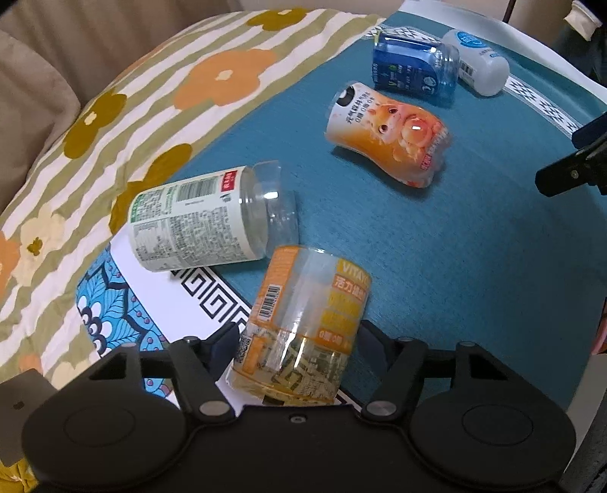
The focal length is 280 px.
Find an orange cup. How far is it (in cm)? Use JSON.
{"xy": [391, 133], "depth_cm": 16.7}
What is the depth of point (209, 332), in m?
0.189
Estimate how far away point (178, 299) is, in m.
0.201
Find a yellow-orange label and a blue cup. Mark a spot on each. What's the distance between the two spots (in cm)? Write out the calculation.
Yellow-orange label: at (304, 326), depth: about 12.2 cm
Blue cup: at (414, 68), depth: about 20.5 cm
Offset across the image: about 23.7 cm
Depth offset = 20.5 - 12.2 = 8.3 cm
Distance = sqrt(offset across the image^2 + depth offset^2) = sqrt(23.7^2 + 8.3^2) = 25.1 cm
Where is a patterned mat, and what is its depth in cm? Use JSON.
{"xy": [114, 300], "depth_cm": 21.0}
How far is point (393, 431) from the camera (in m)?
0.054
